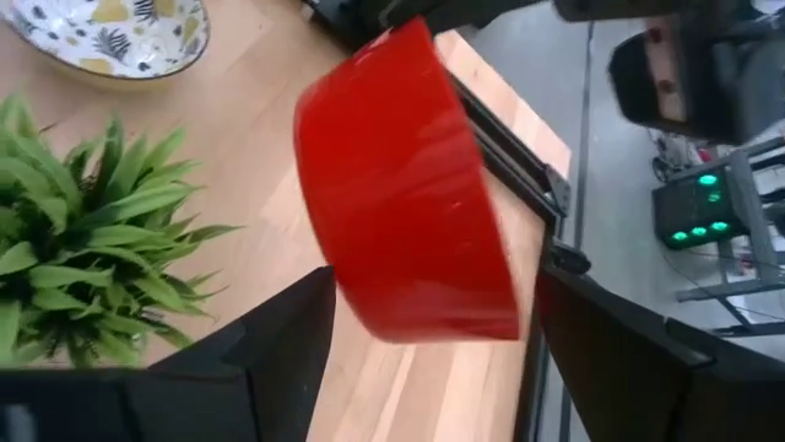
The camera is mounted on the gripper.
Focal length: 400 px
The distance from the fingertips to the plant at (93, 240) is 14 centimetres.
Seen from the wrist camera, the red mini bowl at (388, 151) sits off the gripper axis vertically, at 4 centimetres up.
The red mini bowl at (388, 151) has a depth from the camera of 10 centimetres.
